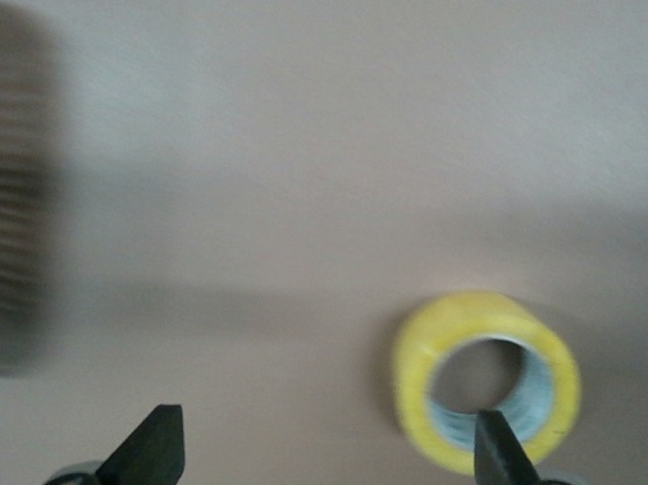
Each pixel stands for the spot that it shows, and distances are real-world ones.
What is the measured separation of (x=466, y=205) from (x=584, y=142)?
0.086 m

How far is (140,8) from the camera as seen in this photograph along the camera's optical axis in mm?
315

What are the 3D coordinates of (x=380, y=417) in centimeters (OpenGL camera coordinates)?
(4.1, -12.5, -35.1)

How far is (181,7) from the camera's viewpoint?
0.314m

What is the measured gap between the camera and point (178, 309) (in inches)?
13.65

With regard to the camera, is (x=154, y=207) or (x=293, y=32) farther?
(x=154, y=207)

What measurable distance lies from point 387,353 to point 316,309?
58 mm

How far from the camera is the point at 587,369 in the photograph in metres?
0.334

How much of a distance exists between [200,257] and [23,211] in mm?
118

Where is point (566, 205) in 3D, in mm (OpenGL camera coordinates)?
(160, 25, -316)

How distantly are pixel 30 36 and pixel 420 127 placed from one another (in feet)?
0.817

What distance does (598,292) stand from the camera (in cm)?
32.4

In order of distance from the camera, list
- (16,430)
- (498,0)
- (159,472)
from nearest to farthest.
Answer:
(159,472) < (498,0) < (16,430)

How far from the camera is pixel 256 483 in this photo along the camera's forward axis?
0.365 metres

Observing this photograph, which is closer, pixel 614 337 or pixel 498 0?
pixel 498 0

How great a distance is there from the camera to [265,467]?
1.190 feet

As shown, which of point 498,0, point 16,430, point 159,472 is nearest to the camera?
point 159,472

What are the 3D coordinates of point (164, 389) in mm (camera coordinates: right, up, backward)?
(-112, -104, -358)

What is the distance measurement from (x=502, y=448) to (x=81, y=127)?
0.314m

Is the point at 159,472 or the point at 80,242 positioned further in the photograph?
the point at 80,242

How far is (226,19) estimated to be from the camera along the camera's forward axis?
1.028 ft

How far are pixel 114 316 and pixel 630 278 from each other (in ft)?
1.160

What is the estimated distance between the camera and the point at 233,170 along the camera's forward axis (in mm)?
328
